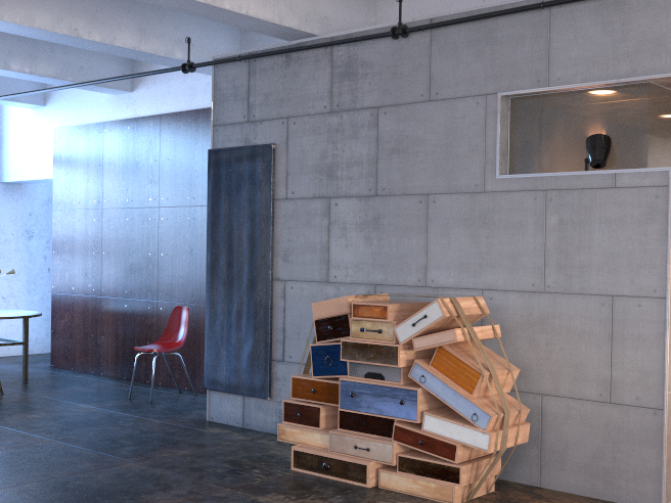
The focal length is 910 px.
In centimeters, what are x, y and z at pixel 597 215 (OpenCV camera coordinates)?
(171, -24, 583)

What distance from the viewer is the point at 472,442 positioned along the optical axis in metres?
5.59

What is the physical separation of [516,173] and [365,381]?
181cm

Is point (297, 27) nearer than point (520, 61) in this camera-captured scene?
No

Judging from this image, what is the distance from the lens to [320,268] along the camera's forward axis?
24.6 feet

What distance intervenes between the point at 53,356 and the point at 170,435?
4950mm

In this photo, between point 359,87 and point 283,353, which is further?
point 283,353

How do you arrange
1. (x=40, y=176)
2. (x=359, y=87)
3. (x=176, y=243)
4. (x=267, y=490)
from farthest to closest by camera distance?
1. (x=40, y=176)
2. (x=176, y=243)
3. (x=359, y=87)
4. (x=267, y=490)

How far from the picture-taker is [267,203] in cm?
790

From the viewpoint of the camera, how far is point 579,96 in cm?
605

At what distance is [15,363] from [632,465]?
30.4 ft

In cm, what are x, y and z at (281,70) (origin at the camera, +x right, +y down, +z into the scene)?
(-46, -156, 784)

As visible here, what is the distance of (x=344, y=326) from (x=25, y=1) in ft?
13.4

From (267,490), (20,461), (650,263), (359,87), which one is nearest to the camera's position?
(650,263)

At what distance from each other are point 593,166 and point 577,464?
77.9 inches

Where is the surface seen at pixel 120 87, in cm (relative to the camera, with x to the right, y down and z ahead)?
(-255, -195, 1095)

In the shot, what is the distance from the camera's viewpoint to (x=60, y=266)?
12.1 meters

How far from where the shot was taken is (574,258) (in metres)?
5.94

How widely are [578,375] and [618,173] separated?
135 cm

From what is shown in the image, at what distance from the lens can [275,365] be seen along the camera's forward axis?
7852 millimetres

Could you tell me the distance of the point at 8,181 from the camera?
13.0 metres

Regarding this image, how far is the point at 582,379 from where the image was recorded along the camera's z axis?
5.88 m
